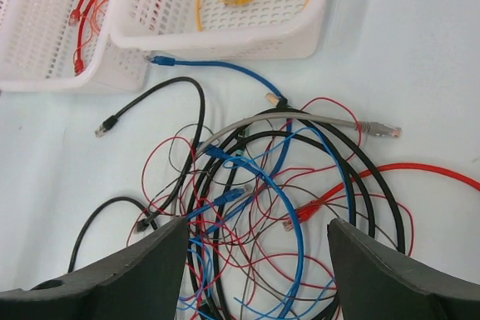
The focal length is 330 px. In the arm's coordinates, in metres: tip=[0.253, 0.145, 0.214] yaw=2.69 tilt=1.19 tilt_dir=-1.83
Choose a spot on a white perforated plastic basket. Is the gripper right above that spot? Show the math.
White perforated plastic basket: at (275, 27)
Spot straight below the gripper: (348, 249)
Gap right in the image ≈ -0.025 m
Gap up in the image ≈ 0.187 m
Image right, in the arm's axes = (cos(yaw), sin(yaw)) = (cos(2.69), sin(2.69)) = (-0.900, 0.436)
Image up, in the arm's axes = (-sin(yaw), cos(yaw)) = (-0.436, -0.900)
Move = gap right * image right + gap up * image up = -0.025 * (-0.900, 0.436) + 0.187 * (-0.436, -0.900) = (-0.059, -0.179) m
Target = tip + move = (0.253, 0.145) + (-0.059, -0.179) = (0.194, -0.034) m
Length of the move = sqrt((-0.059)^2 + (-0.179)^2) = 0.188 m
Lined up (within 0.02 m)? 0.188 >= 0.02, so no
